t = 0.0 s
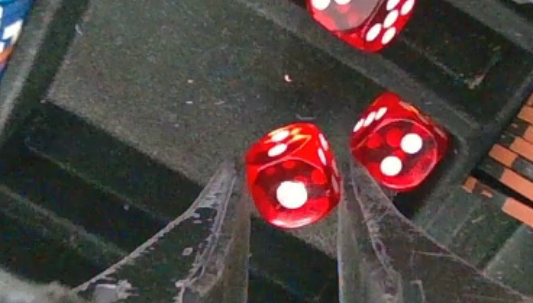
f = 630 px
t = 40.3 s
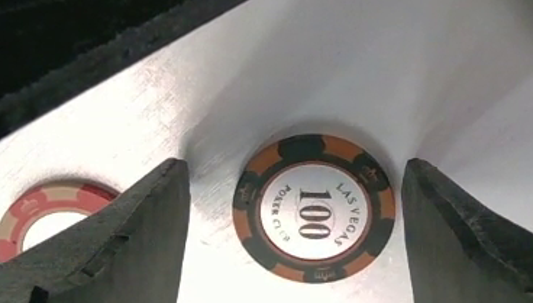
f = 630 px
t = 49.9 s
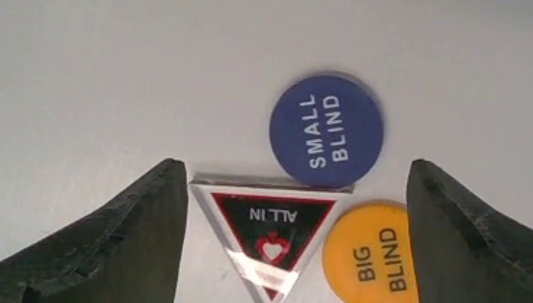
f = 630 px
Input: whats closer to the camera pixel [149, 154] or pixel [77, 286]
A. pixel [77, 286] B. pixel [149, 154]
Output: A
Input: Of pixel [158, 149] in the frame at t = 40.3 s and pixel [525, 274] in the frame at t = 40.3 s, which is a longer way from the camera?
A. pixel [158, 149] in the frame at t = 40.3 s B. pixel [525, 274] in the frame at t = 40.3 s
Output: A
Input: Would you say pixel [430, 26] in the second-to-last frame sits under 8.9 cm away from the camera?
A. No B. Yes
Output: A
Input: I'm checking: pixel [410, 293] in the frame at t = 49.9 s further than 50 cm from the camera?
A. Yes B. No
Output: B
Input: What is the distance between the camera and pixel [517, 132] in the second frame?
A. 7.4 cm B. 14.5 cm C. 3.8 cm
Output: B
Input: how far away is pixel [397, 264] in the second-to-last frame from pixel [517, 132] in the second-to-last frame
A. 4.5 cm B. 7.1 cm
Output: A
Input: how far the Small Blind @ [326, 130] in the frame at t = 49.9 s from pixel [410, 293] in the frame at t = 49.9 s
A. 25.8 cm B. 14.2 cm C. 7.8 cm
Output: C
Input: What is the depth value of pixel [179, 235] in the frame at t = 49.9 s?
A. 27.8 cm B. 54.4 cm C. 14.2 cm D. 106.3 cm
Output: C
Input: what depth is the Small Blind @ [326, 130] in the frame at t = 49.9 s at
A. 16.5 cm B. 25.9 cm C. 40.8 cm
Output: B
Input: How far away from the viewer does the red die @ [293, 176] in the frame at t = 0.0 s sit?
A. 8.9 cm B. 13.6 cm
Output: B
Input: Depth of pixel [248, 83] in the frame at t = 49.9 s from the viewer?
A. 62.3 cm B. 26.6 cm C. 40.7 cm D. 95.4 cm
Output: B
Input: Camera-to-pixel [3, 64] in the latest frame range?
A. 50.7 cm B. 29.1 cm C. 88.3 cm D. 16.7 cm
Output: B
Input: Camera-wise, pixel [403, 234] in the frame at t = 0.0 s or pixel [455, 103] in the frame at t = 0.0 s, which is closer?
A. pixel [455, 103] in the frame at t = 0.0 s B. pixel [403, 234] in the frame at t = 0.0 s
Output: B
